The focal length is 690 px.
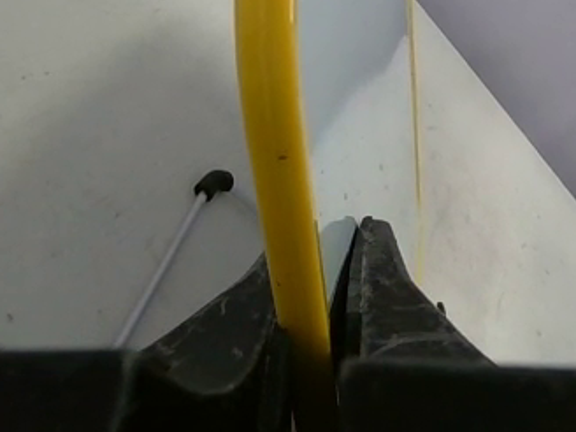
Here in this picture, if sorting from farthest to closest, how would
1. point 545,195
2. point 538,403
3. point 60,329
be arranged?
point 545,195 > point 60,329 > point 538,403

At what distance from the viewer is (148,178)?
0.35 metres

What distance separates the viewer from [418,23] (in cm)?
75.2

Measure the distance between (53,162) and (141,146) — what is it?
52 mm

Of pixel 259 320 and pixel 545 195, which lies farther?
pixel 545 195

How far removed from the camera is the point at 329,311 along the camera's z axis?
102 mm

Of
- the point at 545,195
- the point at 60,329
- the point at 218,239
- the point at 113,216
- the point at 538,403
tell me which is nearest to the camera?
the point at 538,403

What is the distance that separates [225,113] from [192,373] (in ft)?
1.16

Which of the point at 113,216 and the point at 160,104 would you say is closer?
the point at 113,216

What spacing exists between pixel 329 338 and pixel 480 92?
2.416ft

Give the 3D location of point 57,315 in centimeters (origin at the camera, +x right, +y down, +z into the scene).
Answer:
(-8.8, 3.8, 27.8)

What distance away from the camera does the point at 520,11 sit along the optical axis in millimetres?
812

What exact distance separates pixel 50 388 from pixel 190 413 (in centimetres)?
1.3

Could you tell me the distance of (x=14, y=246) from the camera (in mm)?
280

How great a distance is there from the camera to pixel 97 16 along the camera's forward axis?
0.38 metres

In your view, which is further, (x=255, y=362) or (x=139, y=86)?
(x=139, y=86)

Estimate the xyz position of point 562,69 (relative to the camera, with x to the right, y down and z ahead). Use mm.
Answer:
(344, -183, 824)

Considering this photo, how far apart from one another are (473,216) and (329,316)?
517 mm

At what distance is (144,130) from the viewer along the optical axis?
361mm

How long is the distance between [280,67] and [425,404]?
5.4 cm

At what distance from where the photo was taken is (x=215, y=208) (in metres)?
0.37

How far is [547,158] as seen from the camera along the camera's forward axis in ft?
2.89

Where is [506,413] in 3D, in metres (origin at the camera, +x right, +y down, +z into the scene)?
(0.010, 0.009, 0.032)
